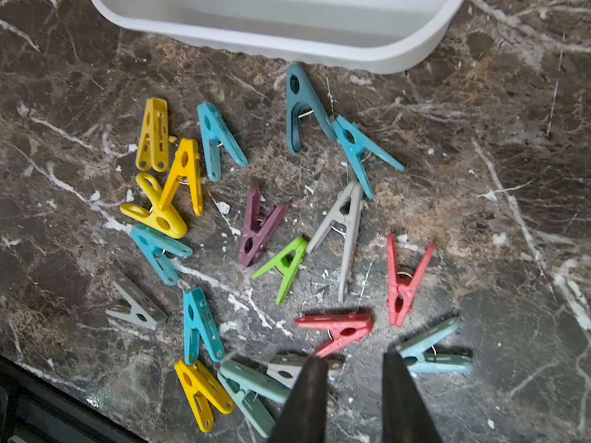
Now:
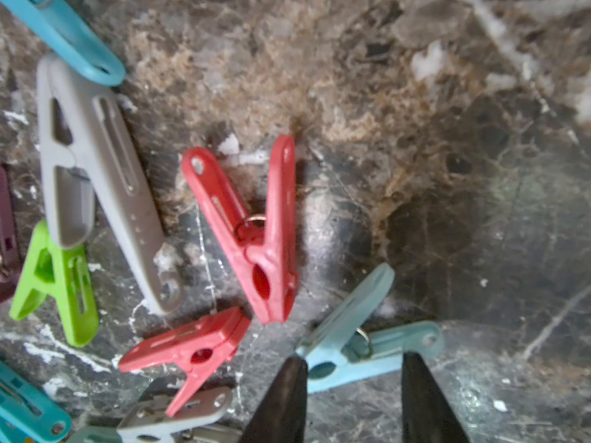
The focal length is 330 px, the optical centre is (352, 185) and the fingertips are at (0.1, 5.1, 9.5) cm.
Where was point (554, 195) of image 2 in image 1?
[539, 312]
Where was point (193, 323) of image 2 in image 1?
[344, 314]
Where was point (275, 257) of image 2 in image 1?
[410, 295]
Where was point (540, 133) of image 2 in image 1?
[538, 283]
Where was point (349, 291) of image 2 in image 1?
[431, 326]
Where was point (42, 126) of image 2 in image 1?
[336, 204]
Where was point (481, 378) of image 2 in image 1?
[484, 402]
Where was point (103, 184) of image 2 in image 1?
[349, 235]
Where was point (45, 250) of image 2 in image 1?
[294, 250]
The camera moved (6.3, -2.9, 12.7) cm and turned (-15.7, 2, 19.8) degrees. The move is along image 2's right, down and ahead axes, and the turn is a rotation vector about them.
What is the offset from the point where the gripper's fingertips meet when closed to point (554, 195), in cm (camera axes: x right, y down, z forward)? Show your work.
Same point in image 1: (539, 312)
Lens distortion: small, but non-square pixels can throw off triangulation
Estimated depth ~ 9.0 cm
Right of the camera = (x - centre x) * depth / focal length = (554 - 352) * 9.0 / 330 = 5.5 cm
Down from the camera = (y - centre y) * depth / focal length = (195 - 185) * 9.0 / 330 = 0.3 cm
From the fingertips = (right, down, depth) - fingertips = (5.5, 0.3, 9.0) - (0.1, 5.1, 9.5) = (5.4, -4.8, -0.5) cm
Would closing now pinch that exact spot? no
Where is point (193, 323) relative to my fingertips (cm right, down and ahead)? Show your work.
Same point in image 1: (344, 314)
Lens distortion: small
Without the rotation = (344, 314) rotated by (15.7, -2, -19.8) degrees = (360, 217)
Disparity in x = 360 - 193 = 167 px
Pixels from centre = 360 - 352 = 8 px
Depth = (focal length * move right - pixels from centre * move ahead) / disparity = (330 * 6.3 - 8 * 12.7) / 167 = (2079 - 101.6) / 167 = 1977.4 / 167 = 11.8 cm
Right of the camera ~ -5.7 cm
Down from the camera ~ 4.7 cm
From the fingertips = (right, down, depth) - fingertips = (-5.7, 4.7, 11.8) - (0.1, 5.1, 9.5) = (-5.8, -0.4, 2.3) cm
Would closing now pinch that exact spot? no
